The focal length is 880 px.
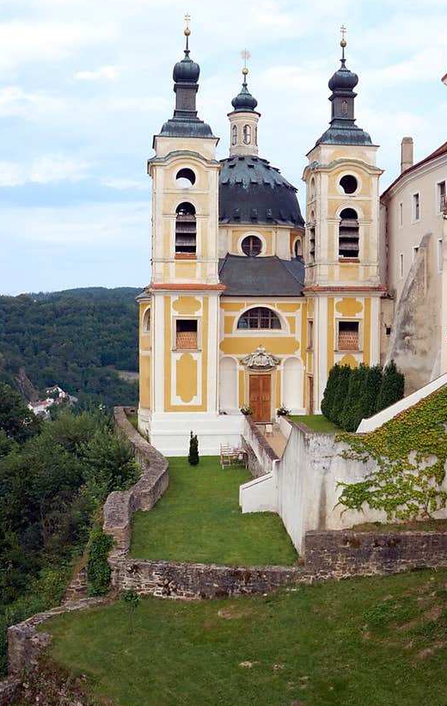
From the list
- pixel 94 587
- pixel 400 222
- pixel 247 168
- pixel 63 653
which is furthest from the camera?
pixel 247 168

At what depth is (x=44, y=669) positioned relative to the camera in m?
17.7

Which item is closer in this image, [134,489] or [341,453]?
[341,453]

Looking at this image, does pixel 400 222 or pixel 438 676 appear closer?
pixel 438 676

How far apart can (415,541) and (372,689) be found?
5.52 m

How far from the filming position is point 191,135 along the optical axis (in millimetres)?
39149

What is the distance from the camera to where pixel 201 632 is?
60.7 ft

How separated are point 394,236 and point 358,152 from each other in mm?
4800

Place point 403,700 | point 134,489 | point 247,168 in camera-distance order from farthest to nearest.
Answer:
point 247,168 > point 134,489 > point 403,700

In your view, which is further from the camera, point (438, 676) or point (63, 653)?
point (63, 653)

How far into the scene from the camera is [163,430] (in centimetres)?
3814

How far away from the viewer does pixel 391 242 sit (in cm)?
3969

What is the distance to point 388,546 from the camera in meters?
19.7

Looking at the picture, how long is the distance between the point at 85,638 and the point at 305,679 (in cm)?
556

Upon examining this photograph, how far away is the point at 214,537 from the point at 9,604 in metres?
8.07

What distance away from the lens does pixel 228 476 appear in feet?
109

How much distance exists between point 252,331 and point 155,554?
20.8 m

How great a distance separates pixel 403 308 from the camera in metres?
30.7

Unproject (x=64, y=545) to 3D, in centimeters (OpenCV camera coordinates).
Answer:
(-521, 634, 2877)

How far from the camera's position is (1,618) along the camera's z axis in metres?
23.5

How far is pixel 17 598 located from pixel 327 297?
788 inches

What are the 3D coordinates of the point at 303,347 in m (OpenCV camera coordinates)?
(3.88, -0.24, 42.03)

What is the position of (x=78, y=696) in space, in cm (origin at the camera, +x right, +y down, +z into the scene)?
(-274, 649, 1639)
